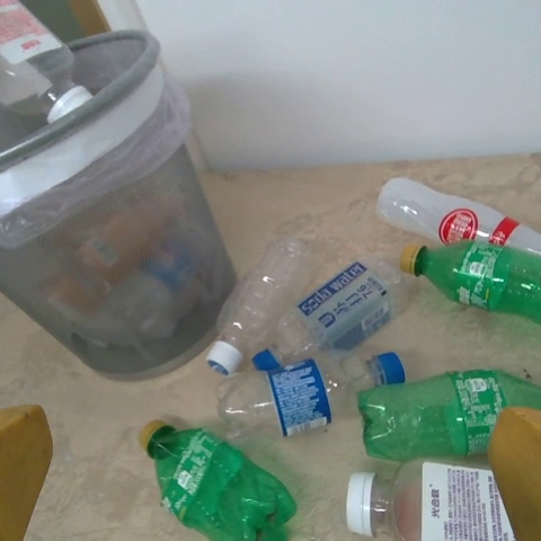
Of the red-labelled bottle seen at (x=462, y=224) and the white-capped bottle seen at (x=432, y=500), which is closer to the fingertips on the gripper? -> white-capped bottle
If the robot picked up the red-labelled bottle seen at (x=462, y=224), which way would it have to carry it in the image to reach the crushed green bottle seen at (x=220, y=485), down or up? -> down
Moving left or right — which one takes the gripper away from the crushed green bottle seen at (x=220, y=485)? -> right
